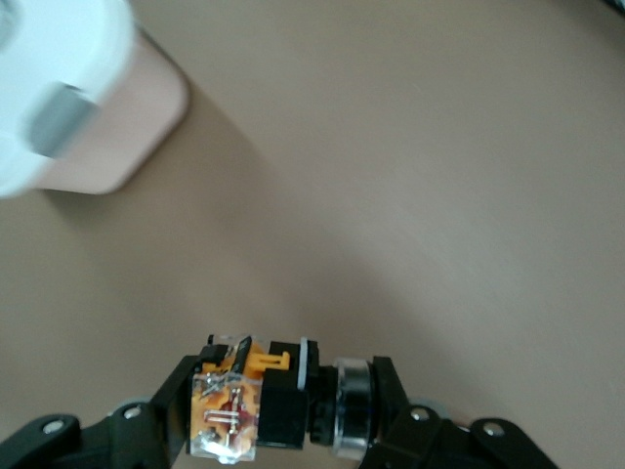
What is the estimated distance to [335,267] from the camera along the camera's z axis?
41.5 cm

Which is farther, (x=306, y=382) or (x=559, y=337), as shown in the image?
(x=559, y=337)

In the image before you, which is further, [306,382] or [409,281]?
[409,281]

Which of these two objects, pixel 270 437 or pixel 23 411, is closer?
pixel 270 437

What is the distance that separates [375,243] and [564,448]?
26.5 cm

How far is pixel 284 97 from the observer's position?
0.440 m

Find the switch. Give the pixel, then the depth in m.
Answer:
(256, 402), 0.127 m

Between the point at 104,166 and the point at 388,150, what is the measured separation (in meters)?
0.317

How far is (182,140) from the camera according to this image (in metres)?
0.467

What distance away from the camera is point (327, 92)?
428 millimetres

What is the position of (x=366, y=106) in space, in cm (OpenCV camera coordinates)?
(5.7, -14.3, 41.7)

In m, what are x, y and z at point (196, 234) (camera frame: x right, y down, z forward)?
(-0.142, -0.002, 0.455)

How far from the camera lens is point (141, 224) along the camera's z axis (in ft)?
1.552

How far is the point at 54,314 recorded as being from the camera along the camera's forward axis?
49.5 cm

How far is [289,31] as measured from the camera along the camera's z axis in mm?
442

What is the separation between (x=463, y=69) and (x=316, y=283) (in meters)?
0.276

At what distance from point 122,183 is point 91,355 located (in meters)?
0.223

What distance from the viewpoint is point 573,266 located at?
36.3 cm
